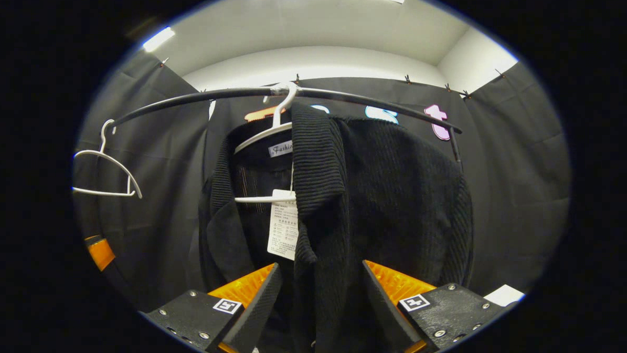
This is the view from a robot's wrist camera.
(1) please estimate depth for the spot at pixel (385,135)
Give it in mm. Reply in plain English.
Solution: It's about 147 millimetres away.
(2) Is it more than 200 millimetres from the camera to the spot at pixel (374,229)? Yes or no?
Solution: No.
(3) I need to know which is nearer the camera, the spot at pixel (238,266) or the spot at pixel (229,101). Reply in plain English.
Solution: The spot at pixel (238,266), it seems.
